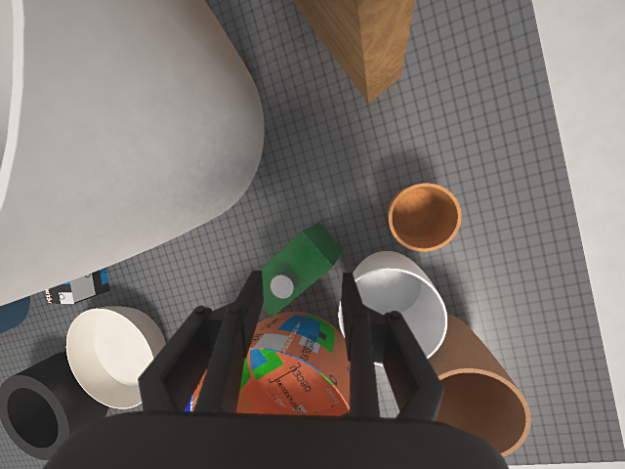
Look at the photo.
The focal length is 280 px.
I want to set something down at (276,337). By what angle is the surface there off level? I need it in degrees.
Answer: 89
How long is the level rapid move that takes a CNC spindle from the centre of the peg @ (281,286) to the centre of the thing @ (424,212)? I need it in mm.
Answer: 107
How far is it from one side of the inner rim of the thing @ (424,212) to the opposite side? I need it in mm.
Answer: 43
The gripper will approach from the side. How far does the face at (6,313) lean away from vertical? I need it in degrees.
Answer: 5
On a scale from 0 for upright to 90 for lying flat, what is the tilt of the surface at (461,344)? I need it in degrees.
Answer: 2
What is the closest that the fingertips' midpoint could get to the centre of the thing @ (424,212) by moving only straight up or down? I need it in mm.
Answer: 84
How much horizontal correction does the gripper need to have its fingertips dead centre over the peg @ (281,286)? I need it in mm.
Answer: 23
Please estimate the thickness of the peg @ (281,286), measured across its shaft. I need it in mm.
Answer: 17
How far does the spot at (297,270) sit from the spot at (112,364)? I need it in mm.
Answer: 293
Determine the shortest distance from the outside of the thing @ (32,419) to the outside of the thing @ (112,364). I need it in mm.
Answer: 13
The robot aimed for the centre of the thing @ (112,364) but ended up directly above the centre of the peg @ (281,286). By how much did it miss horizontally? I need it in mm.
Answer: 243
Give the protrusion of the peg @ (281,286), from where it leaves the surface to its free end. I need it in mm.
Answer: 13
